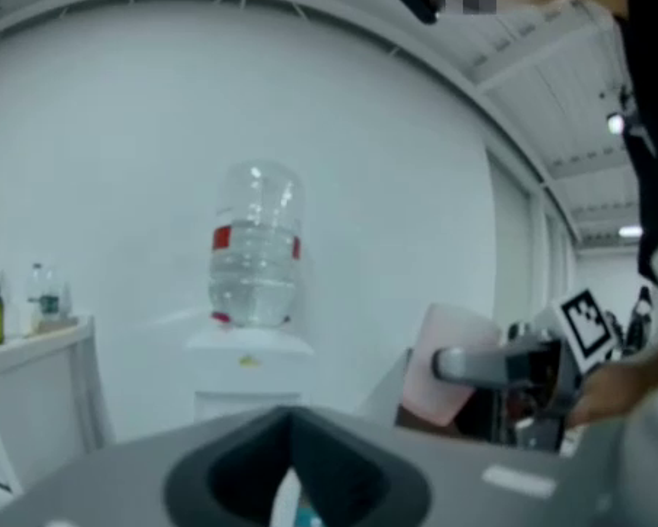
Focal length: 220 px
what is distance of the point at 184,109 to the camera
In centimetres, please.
Looks like 70.7 centimetres.
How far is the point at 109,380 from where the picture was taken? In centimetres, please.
The depth is 46.5 centimetres.
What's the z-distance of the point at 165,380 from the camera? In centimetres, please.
The point at 165,380 sits about 56.3 centimetres away.
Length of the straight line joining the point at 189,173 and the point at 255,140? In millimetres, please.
Looks like 302 millimetres.
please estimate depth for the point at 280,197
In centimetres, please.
It's 56.1 centimetres away.
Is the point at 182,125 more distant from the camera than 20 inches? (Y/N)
Y.
